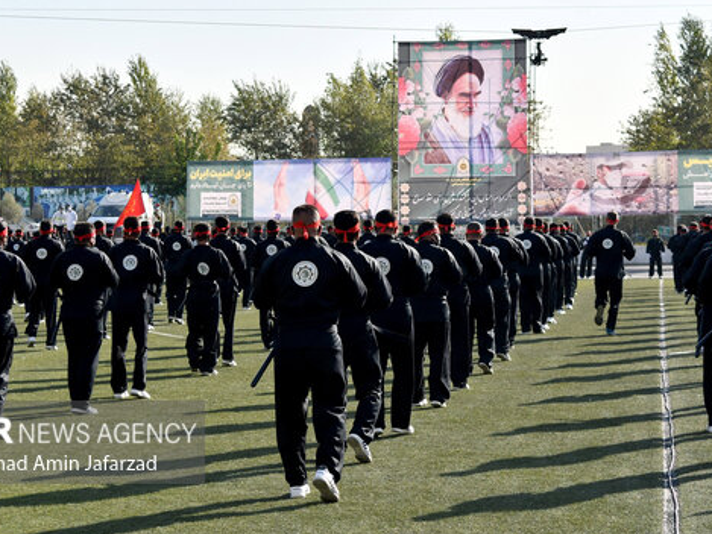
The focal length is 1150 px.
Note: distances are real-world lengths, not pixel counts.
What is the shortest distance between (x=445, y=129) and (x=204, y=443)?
112 ft

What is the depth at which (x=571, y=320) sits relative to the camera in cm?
2461

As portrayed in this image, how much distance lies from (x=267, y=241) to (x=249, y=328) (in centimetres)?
193

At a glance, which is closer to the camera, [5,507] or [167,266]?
[5,507]

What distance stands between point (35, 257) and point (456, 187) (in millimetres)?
27235

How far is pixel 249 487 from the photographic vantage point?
8.52 metres

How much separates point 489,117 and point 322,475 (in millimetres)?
36382

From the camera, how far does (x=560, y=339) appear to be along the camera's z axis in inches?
807

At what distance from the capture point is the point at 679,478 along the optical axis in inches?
341

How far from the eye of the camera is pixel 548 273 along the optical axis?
76.3 feet

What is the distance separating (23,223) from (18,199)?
2814 mm

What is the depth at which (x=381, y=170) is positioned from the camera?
172ft

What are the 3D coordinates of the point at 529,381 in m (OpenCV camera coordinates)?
(2.21, 1.46, 14.71)

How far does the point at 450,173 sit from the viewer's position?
43.7 m

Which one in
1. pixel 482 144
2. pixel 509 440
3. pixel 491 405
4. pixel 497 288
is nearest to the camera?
pixel 509 440

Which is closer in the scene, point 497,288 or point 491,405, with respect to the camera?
point 491,405

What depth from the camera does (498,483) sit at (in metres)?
8.58

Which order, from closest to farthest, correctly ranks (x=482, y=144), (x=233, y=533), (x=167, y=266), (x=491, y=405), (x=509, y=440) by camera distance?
(x=233, y=533)
(x=509, y=440)
(x=491, y=405)
(x=167, y=266)
(x=482, y=144)

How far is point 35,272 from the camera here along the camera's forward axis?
61.5ft

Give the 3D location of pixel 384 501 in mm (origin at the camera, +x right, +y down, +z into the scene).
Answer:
(200, 1628, 7996)

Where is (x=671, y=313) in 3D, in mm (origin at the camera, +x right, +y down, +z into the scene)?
(7285, 1068, 26654)

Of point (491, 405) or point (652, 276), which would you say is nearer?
point (491, 405)

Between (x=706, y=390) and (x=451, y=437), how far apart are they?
92.4 inches
